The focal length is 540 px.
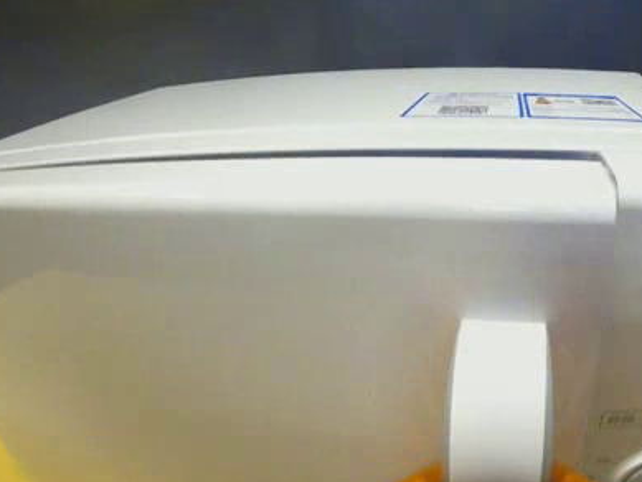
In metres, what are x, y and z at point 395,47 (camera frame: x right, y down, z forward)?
(0.056, -0.198, 0.454)

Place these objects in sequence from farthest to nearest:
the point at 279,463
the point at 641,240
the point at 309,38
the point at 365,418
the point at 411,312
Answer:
the point at 309,38 > the point at 279,463 > the point at 365,418 > the point at 411,312 > the point at 641,240

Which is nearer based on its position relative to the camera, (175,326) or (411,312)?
(411,312)

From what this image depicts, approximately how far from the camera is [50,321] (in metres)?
0.169

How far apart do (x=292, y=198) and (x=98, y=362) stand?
0.105m

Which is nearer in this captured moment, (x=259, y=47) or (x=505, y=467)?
(x=505, y=467)

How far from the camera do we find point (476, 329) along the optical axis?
4.37 inches

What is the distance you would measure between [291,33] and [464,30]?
0.165 m

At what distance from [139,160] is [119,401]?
94 mm

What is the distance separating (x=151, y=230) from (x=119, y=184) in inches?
0.71

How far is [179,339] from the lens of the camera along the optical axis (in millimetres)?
147

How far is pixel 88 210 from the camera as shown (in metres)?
0.138

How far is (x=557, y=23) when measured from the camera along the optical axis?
1.278 feet

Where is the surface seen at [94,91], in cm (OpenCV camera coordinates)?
(-28.7, -20.0, 59.5)

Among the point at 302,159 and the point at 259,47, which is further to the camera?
the point at 259,47

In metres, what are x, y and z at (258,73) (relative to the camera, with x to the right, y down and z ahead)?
(-0.071, -0.187, 0.515)

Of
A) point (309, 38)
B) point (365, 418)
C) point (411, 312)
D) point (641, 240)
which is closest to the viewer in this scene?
point (641, 240)

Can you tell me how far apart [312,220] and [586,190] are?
2.24 inches

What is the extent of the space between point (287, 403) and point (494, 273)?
0.074 meters

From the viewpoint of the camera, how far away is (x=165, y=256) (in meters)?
0.134

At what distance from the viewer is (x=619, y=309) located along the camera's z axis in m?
0.103

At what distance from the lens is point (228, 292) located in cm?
13.2

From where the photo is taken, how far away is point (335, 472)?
6.16 inches
